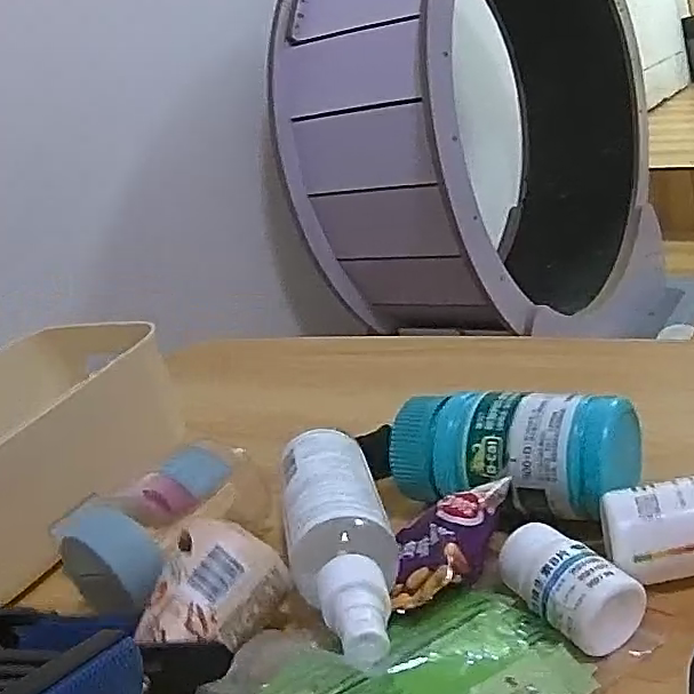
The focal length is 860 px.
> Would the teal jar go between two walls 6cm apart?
Yes
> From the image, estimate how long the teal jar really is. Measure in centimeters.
It comes to about 9.6cm.
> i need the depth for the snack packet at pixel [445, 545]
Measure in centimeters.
The snack packet at pixel [445, 545] sits about 28.2cm away.
